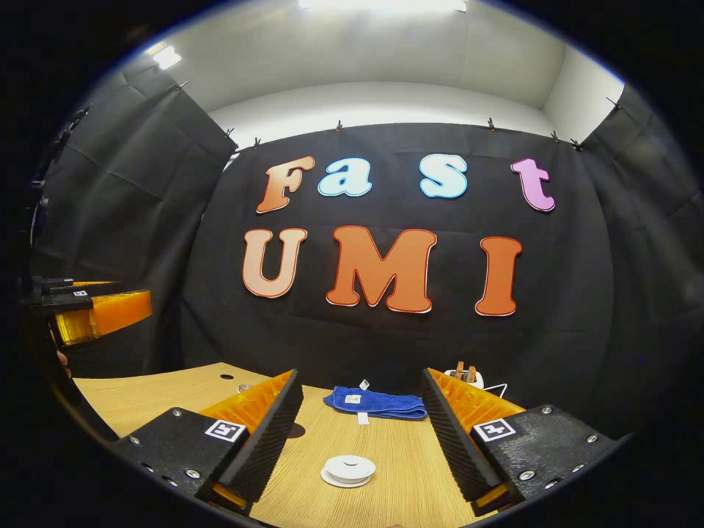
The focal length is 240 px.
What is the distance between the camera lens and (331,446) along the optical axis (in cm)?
38.1

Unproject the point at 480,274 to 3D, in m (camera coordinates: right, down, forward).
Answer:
(0.423, 0.037, 0.686)

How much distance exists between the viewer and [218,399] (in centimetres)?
50.8

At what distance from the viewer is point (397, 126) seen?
3.279ft

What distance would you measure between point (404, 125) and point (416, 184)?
48.4 cm

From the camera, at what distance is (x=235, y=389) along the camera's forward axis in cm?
61.6

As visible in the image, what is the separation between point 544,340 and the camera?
563 millimetres

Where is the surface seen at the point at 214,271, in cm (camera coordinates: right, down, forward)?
(-60.4, 3.4, 90.0)

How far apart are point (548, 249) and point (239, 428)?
95.8 centimetres

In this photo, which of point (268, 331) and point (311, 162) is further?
point (311, 162)

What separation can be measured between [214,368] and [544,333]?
49.94 inches

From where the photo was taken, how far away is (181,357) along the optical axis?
78.1 centimetres

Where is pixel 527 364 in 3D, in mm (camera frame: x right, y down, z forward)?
(611, 393, 572)

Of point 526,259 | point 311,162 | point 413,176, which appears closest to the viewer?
point 526,259

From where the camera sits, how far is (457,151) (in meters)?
0.86

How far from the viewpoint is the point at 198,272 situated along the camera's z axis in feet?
2.92

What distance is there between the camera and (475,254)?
0.70m

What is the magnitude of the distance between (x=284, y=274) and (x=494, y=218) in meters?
0.81

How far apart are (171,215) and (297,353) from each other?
0.88m

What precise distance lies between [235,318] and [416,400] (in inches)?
30.04

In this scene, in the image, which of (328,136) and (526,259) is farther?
(328,136)

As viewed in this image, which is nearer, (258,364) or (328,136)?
(258,364)

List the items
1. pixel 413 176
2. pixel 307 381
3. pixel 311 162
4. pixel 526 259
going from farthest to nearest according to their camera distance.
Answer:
pixel 311 162
pixel 413 176
pixel 307 381
pixel 526 259
